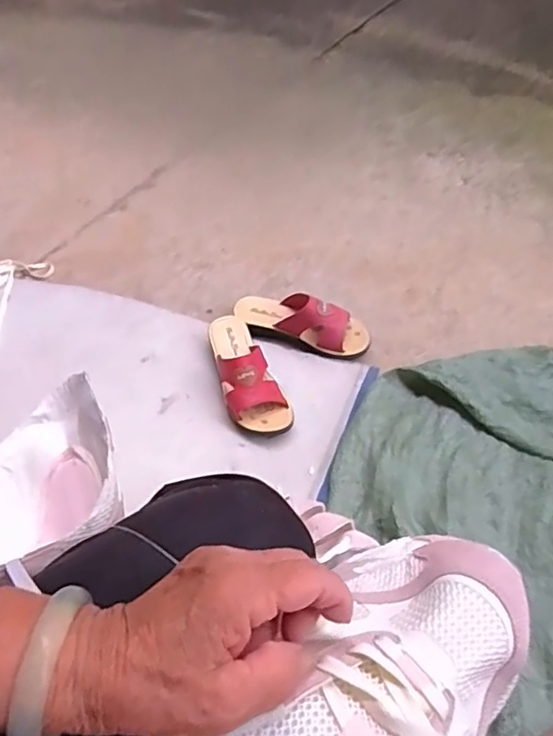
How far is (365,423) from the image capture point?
2.830 feet

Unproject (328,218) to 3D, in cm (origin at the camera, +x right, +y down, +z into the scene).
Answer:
(10.3, -29.9, 117.6)

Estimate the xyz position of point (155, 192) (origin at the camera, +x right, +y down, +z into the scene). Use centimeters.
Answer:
(-25.5, -37.2, 124.9)

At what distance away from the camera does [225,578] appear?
245 millimetres

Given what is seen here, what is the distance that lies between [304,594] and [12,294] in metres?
0.99

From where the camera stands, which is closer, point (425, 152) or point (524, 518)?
point (524, 518)

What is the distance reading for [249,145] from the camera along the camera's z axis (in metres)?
1.35

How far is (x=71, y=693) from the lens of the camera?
0.23 m

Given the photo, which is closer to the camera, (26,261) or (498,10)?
(26,261)

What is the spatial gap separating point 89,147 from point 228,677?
1.41 metres

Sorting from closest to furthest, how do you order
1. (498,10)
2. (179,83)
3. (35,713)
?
1. (35,713)
2. (179,83)
3. (498,10)

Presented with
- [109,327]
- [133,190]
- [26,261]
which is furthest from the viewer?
[133,190]

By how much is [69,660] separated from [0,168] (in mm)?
1391

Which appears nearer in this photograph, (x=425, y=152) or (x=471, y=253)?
(x=471, y=253)

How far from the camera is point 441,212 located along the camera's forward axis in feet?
3.91

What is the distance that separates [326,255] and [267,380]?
34.0cm

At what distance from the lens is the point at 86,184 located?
1.30 metres

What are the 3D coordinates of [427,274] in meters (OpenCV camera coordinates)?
(0.276, -0.170, 1.081)

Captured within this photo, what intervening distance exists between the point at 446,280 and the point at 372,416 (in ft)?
1.15

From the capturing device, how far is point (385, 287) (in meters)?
1.06

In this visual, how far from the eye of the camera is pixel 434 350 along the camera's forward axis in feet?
3.22

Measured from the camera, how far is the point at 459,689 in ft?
0.92

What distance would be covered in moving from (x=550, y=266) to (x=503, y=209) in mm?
182
